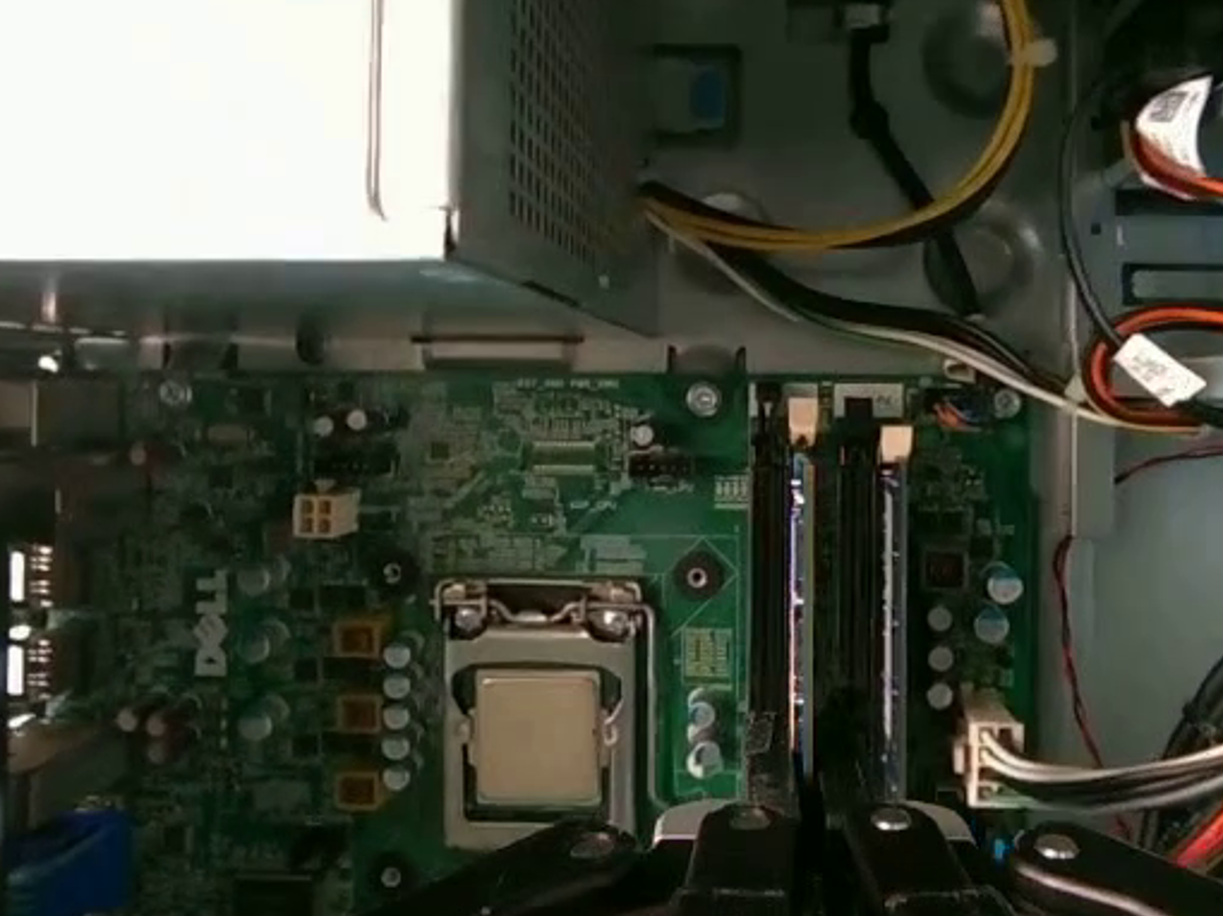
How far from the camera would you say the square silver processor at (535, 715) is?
It's roughly 22.6 centimeters from the lens.
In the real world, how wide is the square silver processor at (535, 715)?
Just about 3.1 centimeters.
